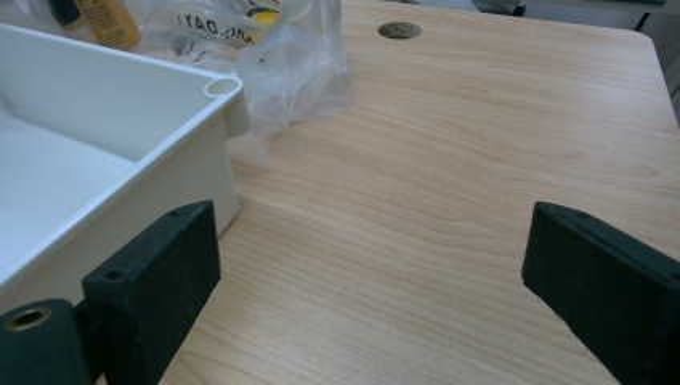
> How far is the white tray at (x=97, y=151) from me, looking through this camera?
26.1 centimeters
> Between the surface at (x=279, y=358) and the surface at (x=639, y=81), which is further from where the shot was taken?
The surface at (x=639, y=81)
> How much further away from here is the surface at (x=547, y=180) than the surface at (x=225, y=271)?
3.8 centimeters
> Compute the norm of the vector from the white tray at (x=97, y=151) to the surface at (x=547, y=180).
32.2 centimeters
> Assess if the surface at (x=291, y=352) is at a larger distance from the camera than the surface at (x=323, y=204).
No
